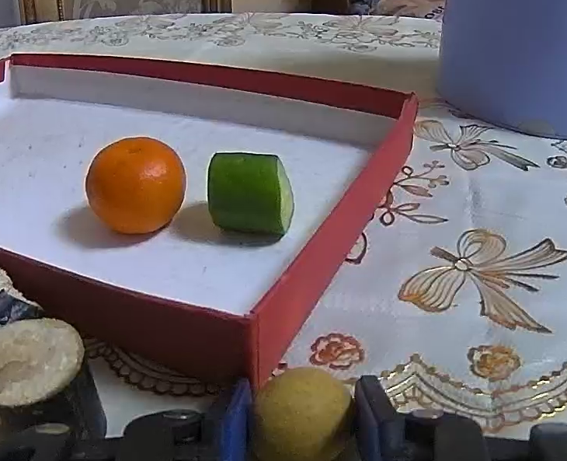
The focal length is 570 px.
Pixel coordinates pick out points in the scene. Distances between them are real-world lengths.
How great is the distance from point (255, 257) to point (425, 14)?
90.9cm

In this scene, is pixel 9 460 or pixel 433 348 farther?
pixel 433 348

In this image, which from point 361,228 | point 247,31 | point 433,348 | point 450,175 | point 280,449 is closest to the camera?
point 280,449

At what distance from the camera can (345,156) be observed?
0.30m

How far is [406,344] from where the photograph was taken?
0.19 m

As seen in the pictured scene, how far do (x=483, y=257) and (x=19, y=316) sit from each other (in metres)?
0.18

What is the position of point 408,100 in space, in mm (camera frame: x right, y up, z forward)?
(63, 65, 282)

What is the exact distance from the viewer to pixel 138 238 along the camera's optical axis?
0.24 meters

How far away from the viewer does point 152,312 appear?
16.4cm

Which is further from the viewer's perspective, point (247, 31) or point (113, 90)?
point (247, 31)

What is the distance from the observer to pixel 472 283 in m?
0.22

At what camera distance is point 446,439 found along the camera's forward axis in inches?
3.45

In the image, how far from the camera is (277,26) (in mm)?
571

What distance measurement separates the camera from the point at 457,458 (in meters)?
0.08

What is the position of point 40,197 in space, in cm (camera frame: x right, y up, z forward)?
(-12.5, 1.7, 28.0)

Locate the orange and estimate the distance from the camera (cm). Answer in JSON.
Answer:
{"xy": [137, 185], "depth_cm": 23.0}

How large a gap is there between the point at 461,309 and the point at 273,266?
74 millimetres

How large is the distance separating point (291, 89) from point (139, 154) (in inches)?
4.68
